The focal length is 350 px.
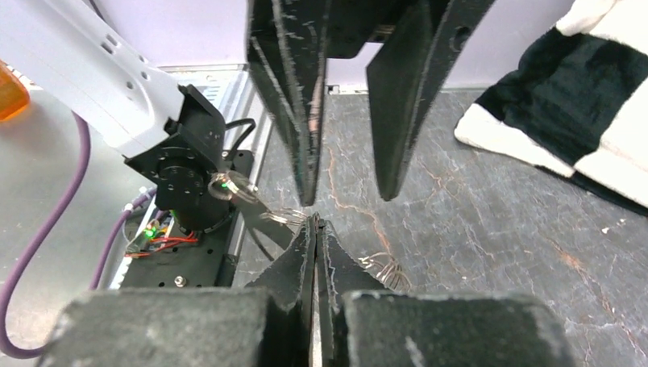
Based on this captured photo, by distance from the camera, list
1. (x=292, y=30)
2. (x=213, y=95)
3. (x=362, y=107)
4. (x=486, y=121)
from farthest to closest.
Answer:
(x=213, y=95), (x=362, y=107), (x=486, y=121), (x=292, y=30)

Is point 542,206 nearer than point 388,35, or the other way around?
point 388,35

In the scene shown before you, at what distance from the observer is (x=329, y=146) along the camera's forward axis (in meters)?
0.463

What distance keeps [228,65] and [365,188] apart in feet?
1.160

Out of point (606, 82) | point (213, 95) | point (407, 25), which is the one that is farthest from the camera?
point (213, 95)

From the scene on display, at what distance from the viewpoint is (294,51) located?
12.4 cm

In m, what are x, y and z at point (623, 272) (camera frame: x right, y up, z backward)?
(0.280, -0.083, -0.325)

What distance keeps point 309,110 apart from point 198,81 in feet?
1.659

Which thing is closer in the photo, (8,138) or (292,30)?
(292,30)

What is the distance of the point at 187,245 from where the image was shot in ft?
1.223

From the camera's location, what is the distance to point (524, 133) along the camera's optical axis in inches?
16.46

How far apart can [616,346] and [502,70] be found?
0.424 m

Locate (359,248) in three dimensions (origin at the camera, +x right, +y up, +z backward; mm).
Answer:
(37, -68, -365)

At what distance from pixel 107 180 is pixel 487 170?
483mm

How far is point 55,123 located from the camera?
544mm

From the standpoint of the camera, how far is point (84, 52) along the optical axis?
227 millimetres

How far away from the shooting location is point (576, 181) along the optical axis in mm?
382

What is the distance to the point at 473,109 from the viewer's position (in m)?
0.456

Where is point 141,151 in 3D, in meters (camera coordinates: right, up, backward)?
(-0.147, 0.026, -0.277)

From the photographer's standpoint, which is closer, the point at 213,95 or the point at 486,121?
the point at 486,121

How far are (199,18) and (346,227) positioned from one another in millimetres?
416

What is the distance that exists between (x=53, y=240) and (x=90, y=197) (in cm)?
6.5

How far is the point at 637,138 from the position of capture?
1.087 ft
